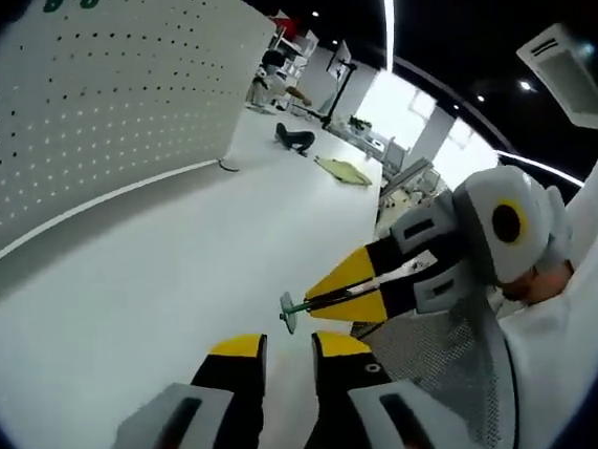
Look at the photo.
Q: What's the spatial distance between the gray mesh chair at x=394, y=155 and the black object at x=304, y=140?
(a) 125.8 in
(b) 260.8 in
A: (a)
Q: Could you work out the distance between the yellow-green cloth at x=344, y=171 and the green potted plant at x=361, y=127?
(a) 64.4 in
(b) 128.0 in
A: (b)
